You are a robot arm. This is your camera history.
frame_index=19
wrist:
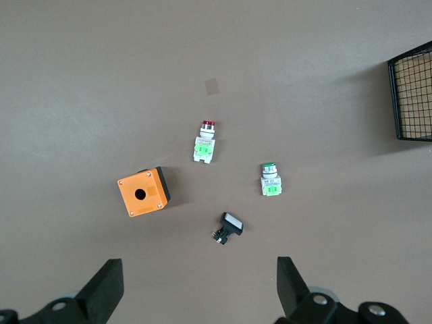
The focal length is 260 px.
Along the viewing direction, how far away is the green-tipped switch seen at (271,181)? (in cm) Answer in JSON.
{"answer_cm": 51.7}
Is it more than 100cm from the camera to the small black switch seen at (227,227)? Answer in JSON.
{"answer": false}
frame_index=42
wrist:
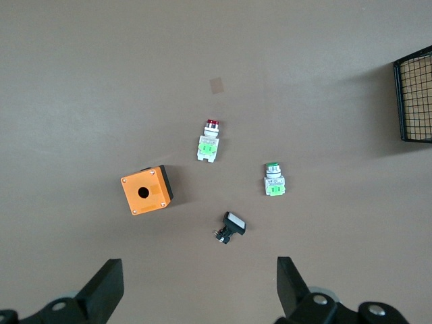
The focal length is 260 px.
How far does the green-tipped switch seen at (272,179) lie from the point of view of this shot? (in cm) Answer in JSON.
{"answer_cm": 51.7}
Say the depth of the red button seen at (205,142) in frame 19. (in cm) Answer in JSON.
{"answer_cm": 51.5}
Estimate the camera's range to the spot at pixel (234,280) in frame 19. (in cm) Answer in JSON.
{"answer_cm": 58.1}
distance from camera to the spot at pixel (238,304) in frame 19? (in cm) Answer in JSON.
{"answer_cm": 59.0}
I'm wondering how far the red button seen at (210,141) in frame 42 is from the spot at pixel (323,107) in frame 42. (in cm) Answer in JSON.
{"answer_cm": 23.3}
